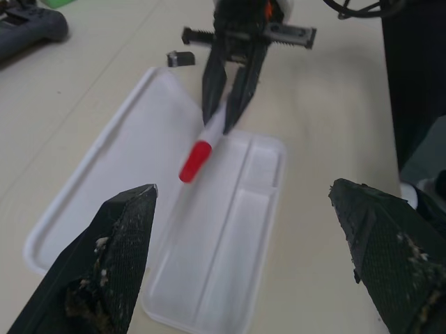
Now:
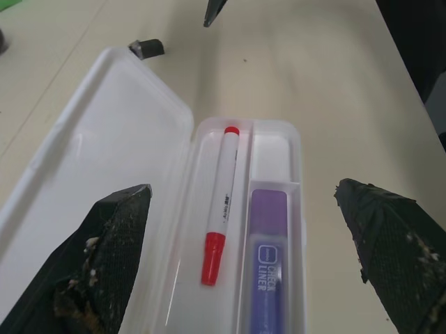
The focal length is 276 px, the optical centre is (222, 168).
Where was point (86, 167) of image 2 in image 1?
[126, 151]
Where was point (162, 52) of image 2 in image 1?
[193, 63]
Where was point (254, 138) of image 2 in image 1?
[252, 149]
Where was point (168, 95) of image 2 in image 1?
[190, 105]
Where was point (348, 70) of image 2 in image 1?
[343, 104]
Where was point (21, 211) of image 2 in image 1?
[84, 174]
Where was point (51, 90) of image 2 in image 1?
[100, 81]
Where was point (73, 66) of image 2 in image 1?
[119, 63]
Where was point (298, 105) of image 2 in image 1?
[293, 127]
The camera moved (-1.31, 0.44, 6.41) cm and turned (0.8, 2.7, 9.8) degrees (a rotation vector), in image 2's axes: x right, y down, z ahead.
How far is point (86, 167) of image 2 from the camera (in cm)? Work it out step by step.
Match in image 1: (126, 151)
Lens distortion: small
Corrected for the turn = (126, 151) rotated by (-0.8, -2.7, -9.8) degrees = (110, 173)
Disparity in x = 110 - 86 = 24 px
Pixels from centre = 110 - 222 = -112 px
Depth = (focal length × move right - pixels from centre × move ahead) / disparity = (276 × (-1.31) - (-112) × 6.41) / 24 = (-361.56 - (-717.92)) / 24 = 356.36 / 24 = 14.8 cm
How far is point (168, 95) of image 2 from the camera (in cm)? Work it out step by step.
Match in image 1: (190, 105)
Lens distortion: small
Corrected for the turn = (190, 105) rotated by (-0.8, -2.7, -9.8) degrees = (167, 116)
Disparity in y = 116 - 95 = 21 px
Pixels from centre = 116 - 168 = -52 px
Depth = (focal length × move down - pixels from centre × move ahead) / disparity = (276 × 0.44 - (-52) × 6.41) / 21 = (121.44 - (-333.32)) / 21 = 454.76 / 21 = 21.7 cm
